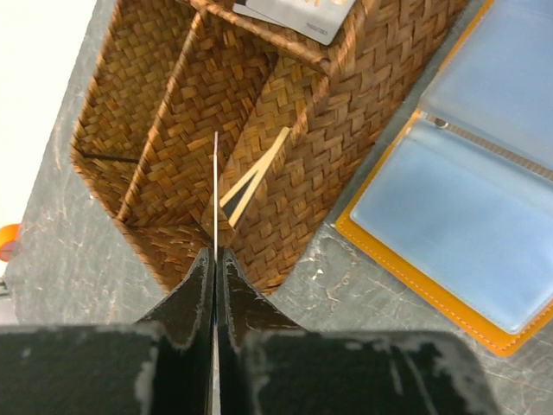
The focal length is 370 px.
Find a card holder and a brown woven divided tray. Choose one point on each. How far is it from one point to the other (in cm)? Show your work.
Card holder: at (461, 215), depth ≈ 17.7 cm
Brown woven divided tray: at (206, 71), depth ≈ 23.0 cm
Offset across the image ≈ 15.2 cm
Depth offset = 23.0 - 17.7 = 5.3 cm
Straight-line distance = sqrt(offset across the image^2 + depth offset^2) = sqrt(15.2^2 + 5.3^2) = 16.1 cm
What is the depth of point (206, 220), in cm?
30.7
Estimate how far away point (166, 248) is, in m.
0.260
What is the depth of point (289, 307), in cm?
25.5
